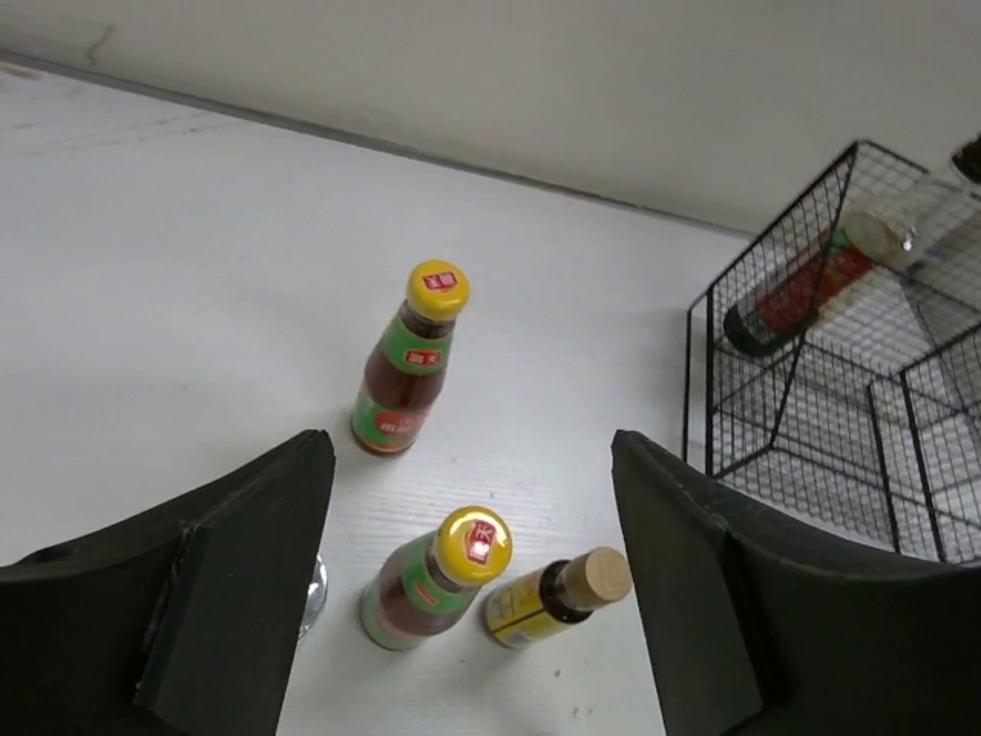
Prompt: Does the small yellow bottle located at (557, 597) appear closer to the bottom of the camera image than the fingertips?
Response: yes

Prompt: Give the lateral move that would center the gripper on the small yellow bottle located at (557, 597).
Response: 4.1 cm right

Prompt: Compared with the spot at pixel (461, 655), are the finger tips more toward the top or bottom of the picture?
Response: top

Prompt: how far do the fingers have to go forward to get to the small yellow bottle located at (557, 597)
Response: ~3.4 cm

